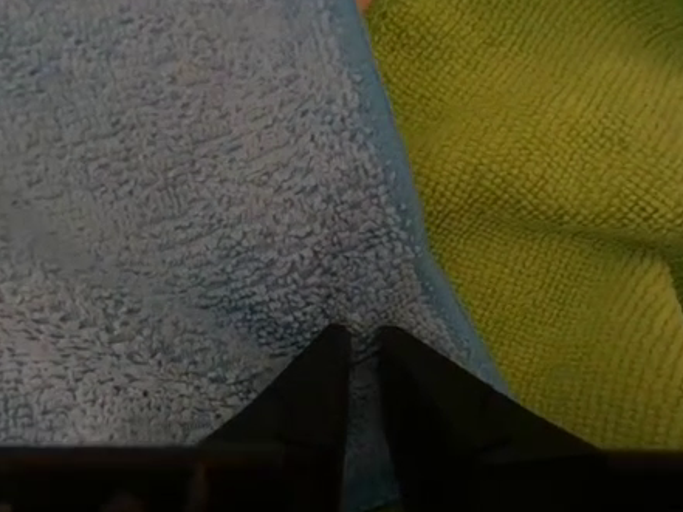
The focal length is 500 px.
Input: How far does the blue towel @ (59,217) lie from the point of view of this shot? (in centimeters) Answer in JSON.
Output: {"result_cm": 9.9}
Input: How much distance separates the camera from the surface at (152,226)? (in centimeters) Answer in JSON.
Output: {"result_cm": 10.0}
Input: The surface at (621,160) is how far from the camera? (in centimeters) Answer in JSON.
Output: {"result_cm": 10.4}
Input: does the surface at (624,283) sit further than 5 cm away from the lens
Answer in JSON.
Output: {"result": true}
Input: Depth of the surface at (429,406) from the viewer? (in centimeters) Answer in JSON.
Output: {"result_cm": 7.3}
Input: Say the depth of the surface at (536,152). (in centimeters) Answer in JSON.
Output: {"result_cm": 10.4}
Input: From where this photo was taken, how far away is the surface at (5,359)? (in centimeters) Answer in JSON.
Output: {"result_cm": 9.7}
